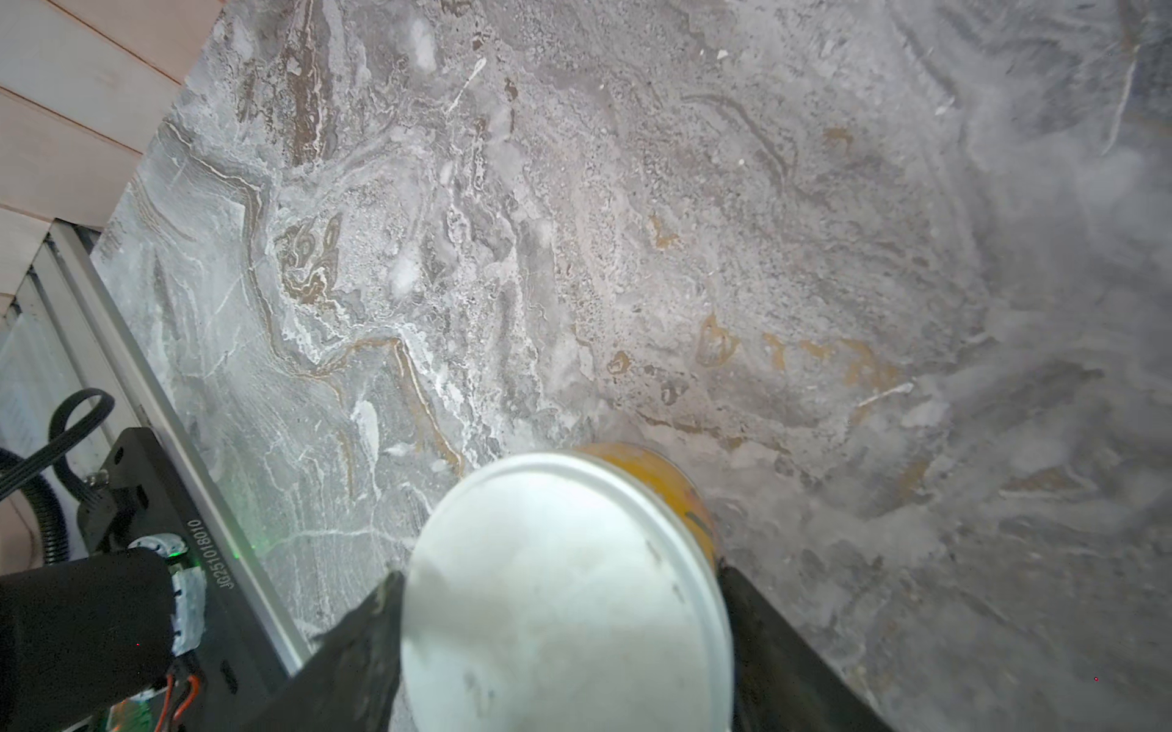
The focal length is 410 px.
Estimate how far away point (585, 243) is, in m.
0.16
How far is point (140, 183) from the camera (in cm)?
28.9
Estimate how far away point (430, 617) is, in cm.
7.9
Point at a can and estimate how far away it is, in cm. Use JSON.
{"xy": [567, 618], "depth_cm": 7.0}
